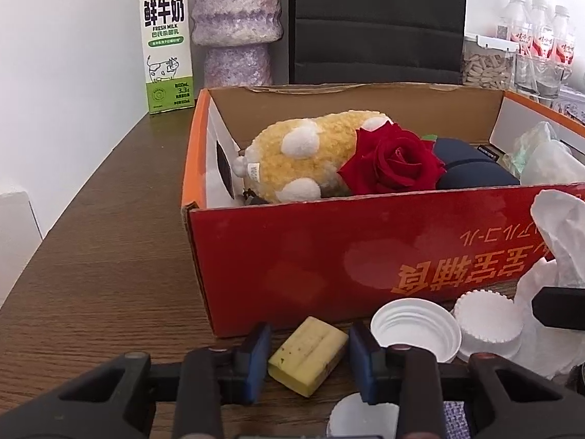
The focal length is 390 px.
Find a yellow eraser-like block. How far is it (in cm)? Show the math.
Pixel: (309, 355)
Endpoints: (287, 338), (330, 372)
Span in pixels = sqrt((330 - 287)^2 + (372 - 338)^2) = 55 px
Actual span: about 2.2 cm
Depth = focal length * actual span / span in pixels = 390 * 2.2 / 55 = 15.6 cm
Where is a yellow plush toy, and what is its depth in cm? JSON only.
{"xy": [298, 160], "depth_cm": 21.5}
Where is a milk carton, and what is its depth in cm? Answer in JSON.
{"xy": [163, 41], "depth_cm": 47.2}
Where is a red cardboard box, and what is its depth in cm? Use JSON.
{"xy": [314, 252], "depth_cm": 15.5}
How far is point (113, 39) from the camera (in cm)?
53.5
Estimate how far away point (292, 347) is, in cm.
15.1
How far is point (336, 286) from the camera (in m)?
0.169
